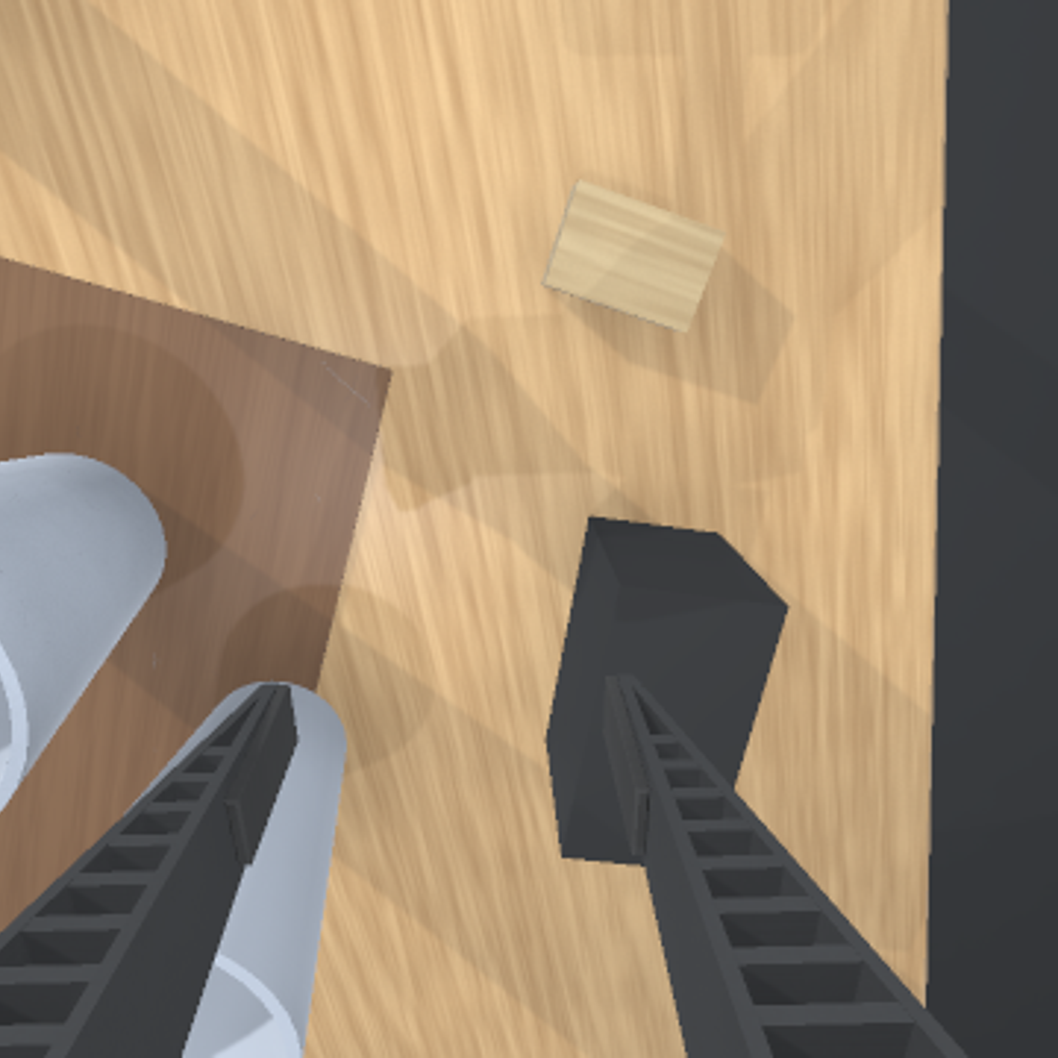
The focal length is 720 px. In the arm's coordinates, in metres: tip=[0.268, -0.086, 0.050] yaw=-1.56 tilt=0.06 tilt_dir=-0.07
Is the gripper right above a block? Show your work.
Block: at (674, 645)
Spot straight below the gripper: (462, 552)
Gap right in the image ~ 0.053 m
Gap up in the image ~ -0.005 m
Image right, in the arm's axes = (cos(yaw), sin(yaw)) = (cos(-1.56), sin(-1.56)) = (0.011, -1.000)
Image up, in the arm's axes = (-sin(yaw), cos(yaw)) = (1.000, 0.011)
Move = gap right * image right + gap up * image up = 0.053 * (0.011, -1.000) + (-0.005) * (1.000, 0.011) = (-0.004, -0.053) m
Goal = tip + move = (0.268, -0.086) + (-0.004, -0.053) = (0.264, -0.139) m
Distance to move = sqrt((-0.004)**2 + (-0.053)**2) = 0.053 m
Lined up (within 0.02 m)? 0.053 >= 0.02, so no
